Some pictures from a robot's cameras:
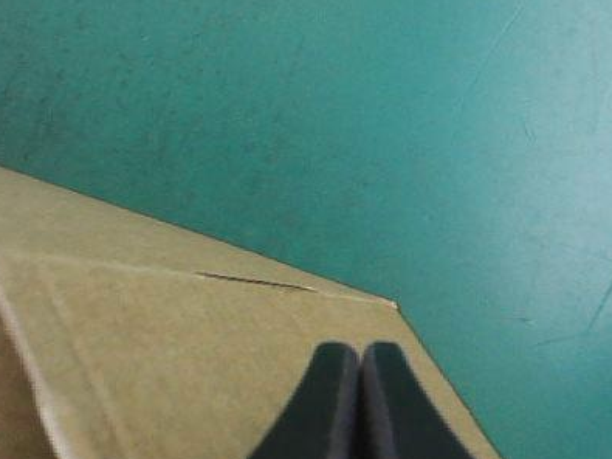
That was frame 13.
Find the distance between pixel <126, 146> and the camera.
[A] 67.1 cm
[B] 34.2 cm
[B]
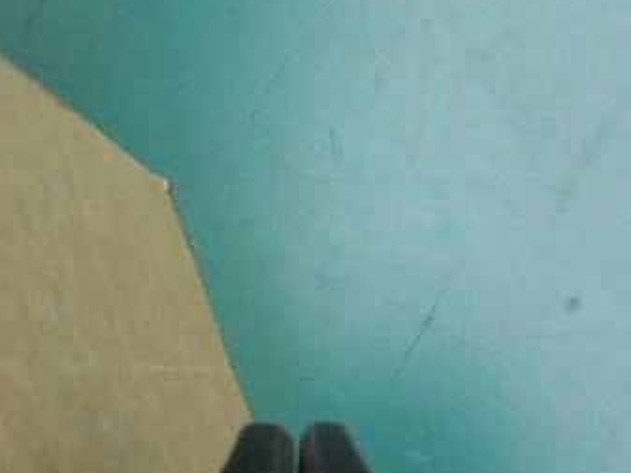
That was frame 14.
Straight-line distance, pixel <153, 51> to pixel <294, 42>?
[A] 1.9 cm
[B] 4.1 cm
[B]
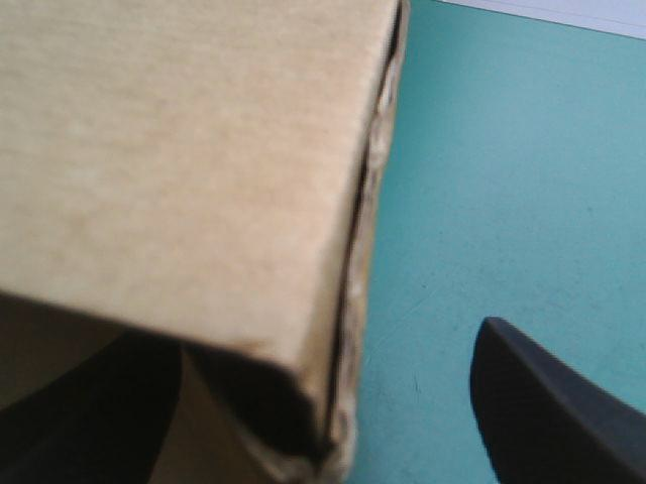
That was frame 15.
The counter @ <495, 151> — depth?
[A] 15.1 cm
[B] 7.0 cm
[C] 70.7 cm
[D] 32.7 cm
[D]
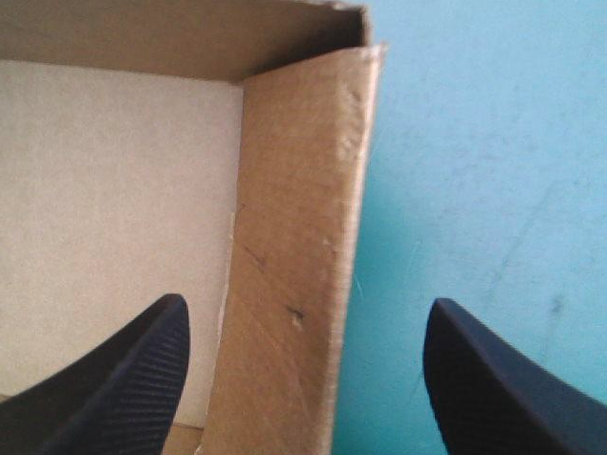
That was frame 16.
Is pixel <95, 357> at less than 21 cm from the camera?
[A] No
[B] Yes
[B]
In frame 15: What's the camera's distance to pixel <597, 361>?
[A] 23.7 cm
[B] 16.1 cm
[A]
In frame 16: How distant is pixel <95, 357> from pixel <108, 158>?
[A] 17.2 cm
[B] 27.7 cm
[A]
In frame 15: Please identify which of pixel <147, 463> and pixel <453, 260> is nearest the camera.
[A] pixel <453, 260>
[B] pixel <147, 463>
[B]
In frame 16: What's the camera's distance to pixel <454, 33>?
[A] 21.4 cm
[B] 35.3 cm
[A]
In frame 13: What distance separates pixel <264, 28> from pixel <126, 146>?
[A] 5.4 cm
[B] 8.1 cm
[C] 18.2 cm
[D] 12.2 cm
[B]
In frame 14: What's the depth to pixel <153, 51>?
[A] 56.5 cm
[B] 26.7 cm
[B]
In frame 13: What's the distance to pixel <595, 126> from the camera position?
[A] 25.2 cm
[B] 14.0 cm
[A]
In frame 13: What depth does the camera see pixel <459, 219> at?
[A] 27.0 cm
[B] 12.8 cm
[A]
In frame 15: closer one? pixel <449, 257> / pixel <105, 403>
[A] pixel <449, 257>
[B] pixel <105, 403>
[B]
